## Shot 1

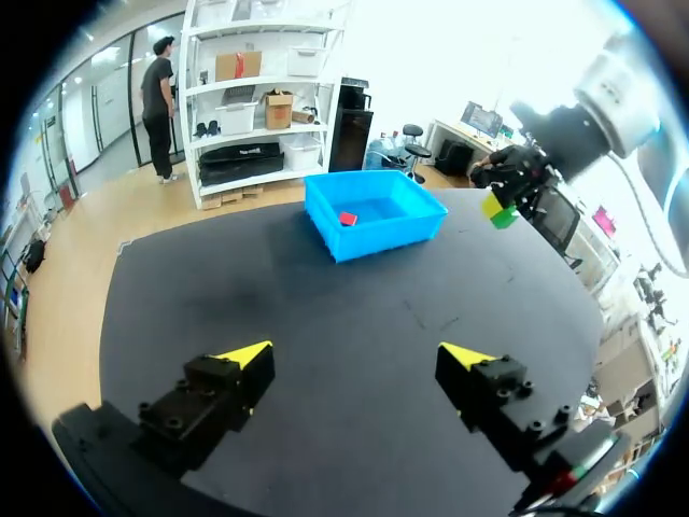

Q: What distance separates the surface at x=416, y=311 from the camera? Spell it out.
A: Thirty-two centimetres
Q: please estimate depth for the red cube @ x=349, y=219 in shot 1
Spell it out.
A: Thirty-eight centimetres
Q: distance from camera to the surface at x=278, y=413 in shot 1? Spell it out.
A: Nineteen centimetres
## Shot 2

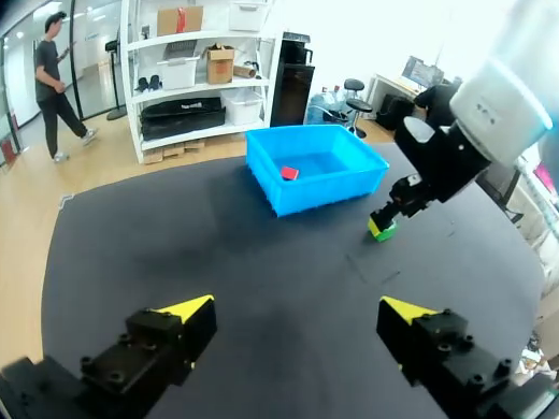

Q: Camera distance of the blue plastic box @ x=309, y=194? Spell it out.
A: Thirty-five centimetres
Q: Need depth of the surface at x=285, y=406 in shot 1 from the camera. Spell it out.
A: Twenty centimetres
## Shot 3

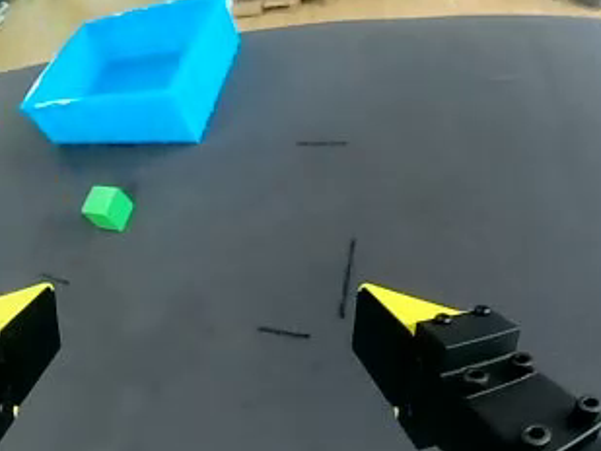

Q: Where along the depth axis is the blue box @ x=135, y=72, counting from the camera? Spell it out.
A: Forty-seven centimetres
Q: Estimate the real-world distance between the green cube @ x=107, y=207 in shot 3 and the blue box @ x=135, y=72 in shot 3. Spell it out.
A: Twenty-four centimetres
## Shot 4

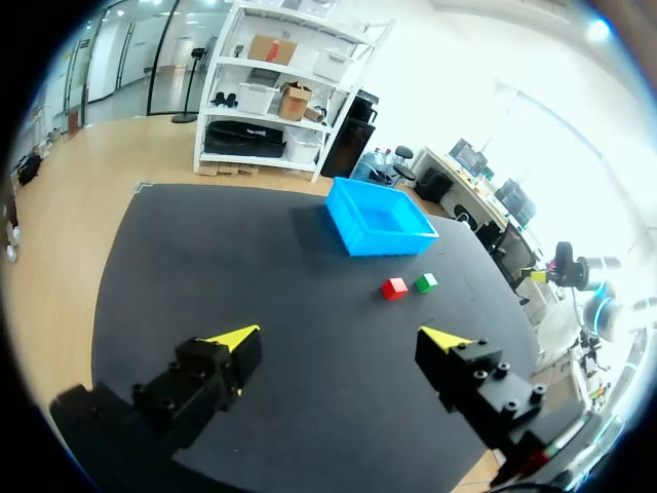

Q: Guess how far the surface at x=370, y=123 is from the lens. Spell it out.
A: One hundred ninety-one centimetres
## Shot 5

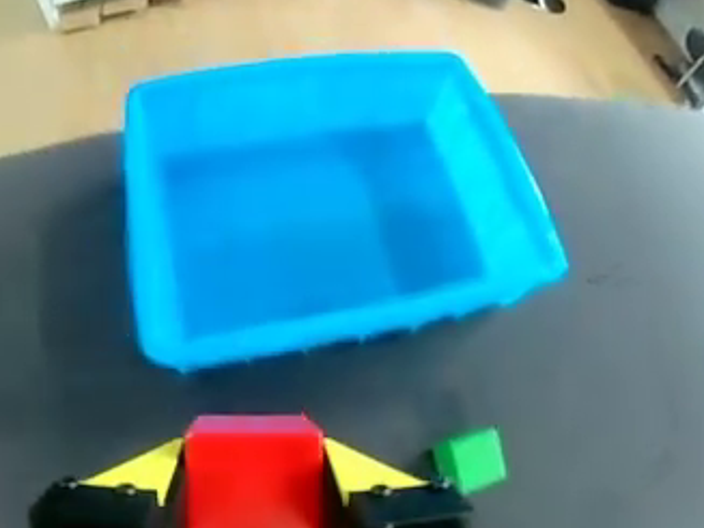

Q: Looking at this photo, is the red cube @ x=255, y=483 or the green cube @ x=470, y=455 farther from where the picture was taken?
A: The green cube
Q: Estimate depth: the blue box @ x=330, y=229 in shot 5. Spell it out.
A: Thirty centimetres
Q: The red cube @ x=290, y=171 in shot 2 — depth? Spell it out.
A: Thirty-nine centimetres
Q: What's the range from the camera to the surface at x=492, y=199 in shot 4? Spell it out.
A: Two hundred twenty-eight centimetres
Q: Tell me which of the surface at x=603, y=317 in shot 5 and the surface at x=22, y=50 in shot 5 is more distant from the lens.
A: The surface at x=22, y=50 in shot 5
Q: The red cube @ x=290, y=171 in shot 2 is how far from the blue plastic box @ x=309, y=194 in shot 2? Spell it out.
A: Six centimetres
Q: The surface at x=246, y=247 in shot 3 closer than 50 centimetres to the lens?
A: Yes
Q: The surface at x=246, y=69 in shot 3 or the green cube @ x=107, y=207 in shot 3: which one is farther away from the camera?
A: The surface at x=246, y=69 in shot 3
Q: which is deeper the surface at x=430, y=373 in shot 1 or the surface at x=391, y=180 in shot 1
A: The surface at x=391, y=180 in shot 1
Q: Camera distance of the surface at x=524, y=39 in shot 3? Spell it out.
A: Thirty-five centimetres
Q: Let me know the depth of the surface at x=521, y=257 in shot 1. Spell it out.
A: Forty-eight centimetres
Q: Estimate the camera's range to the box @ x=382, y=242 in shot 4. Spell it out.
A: Forty-one centimetres
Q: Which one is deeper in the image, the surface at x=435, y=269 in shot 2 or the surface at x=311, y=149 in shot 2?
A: The surface at x=311, y=149 in shot 2
